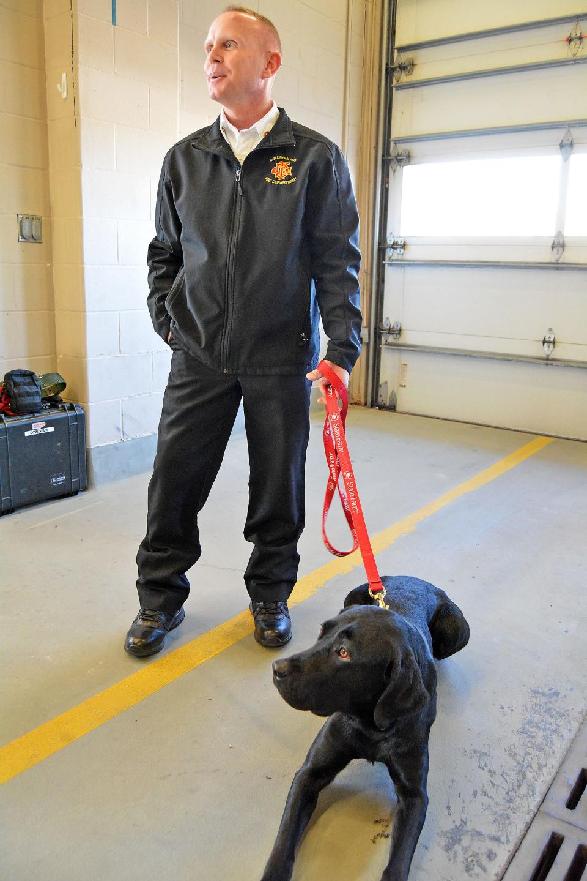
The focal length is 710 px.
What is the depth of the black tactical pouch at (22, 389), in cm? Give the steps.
Edges: (22, 369), (22, 414)
Actual size ~ 22.8 cm
Size in the image = 414 - 369 = 45 px
Distance from the camera = focal length * actual size / size in the image = 710 * 22.8 / 45 = 359.7 cm
